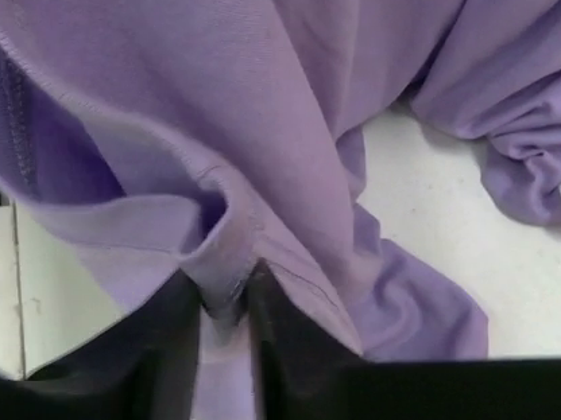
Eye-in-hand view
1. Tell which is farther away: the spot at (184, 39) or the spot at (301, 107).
The spot at (301, 107).
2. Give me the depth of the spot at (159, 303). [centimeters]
10.8 centimeters.
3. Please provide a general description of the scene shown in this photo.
A piece of purple fabric with visible stitched seams lies in loose folds across a pale surface. Dark, blurred gripper fingers enter from the bottom of the view and appear to be pinching part of the fabric.
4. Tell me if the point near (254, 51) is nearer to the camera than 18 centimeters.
Yep.
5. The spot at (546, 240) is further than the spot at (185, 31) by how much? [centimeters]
18.8 centimeters.
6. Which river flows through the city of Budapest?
The Danube flows through Budapest.
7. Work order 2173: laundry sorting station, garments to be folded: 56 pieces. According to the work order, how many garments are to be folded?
The work order specifies 56 pieces to be folded.
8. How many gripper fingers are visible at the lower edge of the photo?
There are two gripper fingers visible.
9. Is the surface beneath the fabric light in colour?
Yes, it is.
